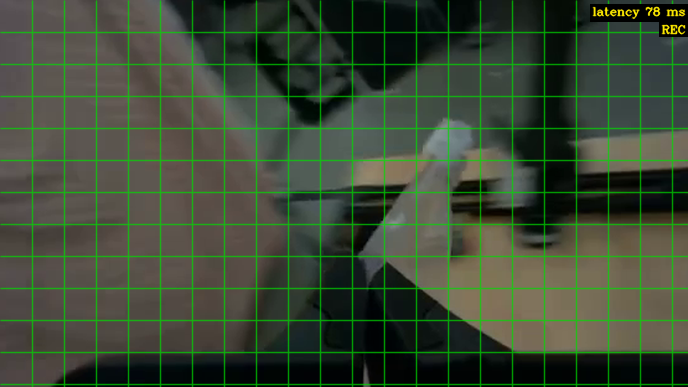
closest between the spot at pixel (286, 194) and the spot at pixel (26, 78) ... spot at pixel (26, 78)
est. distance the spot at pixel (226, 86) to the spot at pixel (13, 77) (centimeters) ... 286.7
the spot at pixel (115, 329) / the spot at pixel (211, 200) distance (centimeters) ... 49.5
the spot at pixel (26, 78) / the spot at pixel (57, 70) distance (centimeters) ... 7.4
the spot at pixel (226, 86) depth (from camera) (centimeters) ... 355.2
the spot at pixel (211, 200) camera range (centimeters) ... 132.7
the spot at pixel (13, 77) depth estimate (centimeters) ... 80.0
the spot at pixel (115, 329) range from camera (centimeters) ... 96.9
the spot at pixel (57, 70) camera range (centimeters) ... 88.1
